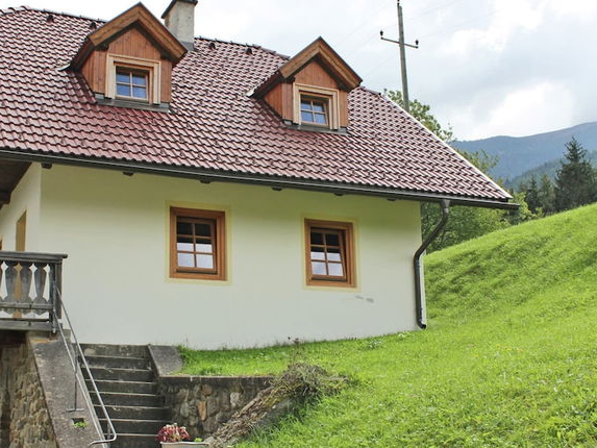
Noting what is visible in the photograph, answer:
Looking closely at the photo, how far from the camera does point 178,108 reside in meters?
15.3

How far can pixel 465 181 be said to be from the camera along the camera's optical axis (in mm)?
16076

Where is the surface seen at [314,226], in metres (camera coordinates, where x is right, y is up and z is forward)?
(0.27, -0.04, 15.30)

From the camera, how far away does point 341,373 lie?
10505 mm

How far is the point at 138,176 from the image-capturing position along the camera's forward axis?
13828 millimetres

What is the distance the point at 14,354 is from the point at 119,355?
1.47m

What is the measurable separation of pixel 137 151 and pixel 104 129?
2.73 feet

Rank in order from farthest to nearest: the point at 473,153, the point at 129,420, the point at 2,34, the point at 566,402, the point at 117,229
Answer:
the point at 473,153 > the point at 2,34 > the point at 117,229 > the point at 129,420 > the point at 566,402

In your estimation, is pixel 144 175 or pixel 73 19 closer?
pixel 144 175

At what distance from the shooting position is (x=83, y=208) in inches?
521

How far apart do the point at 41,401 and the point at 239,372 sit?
243cm

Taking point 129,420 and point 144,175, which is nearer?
point 129,420

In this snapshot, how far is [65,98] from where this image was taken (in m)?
14.3

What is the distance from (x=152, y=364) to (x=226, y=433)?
289 centimetres

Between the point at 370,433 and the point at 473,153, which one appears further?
the point at 473,153

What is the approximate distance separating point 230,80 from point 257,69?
1195 millimetres

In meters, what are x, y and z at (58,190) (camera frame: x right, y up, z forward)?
(-3.57, 0.51, 13.11)

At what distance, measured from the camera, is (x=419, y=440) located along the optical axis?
7.96 metres

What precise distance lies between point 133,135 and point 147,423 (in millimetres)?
4834

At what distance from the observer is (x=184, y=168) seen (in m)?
13.3

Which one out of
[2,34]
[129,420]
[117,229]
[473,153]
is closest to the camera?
[129,420]

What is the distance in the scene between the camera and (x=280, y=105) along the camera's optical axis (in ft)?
53.8

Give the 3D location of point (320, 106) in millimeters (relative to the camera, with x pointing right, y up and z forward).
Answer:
(419, 2248, 17005)
